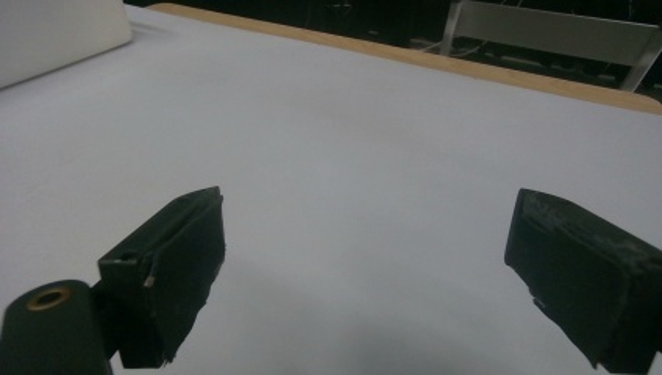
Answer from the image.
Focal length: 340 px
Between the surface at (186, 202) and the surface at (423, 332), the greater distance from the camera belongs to the surface at (423, 332).
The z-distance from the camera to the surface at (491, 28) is 156.1 cm.
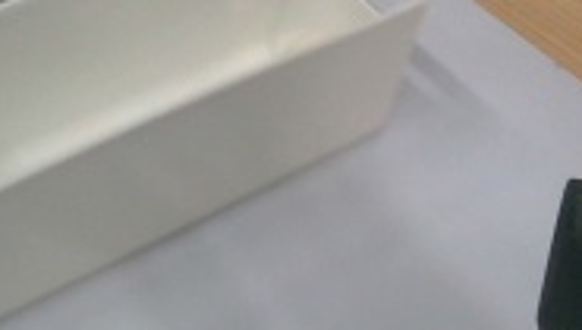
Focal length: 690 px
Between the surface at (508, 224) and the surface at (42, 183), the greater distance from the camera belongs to the surface at (508, 224).
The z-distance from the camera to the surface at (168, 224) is 31.2 cm.
